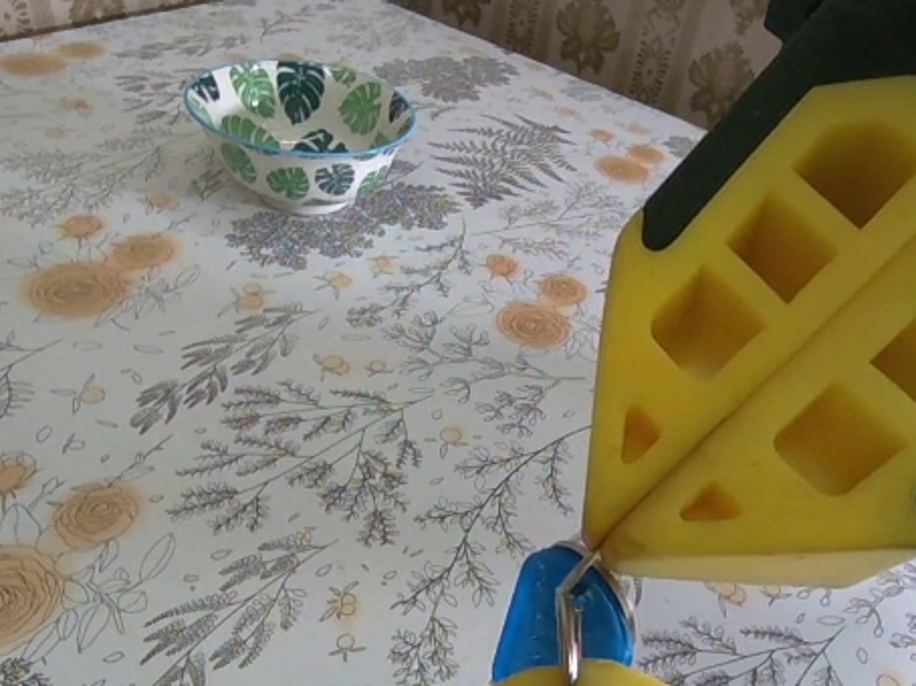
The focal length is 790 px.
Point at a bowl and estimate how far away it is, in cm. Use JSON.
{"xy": [307, 134], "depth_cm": 48.6}
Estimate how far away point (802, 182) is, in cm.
8.7
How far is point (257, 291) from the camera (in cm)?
39.4
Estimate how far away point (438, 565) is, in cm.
29.5
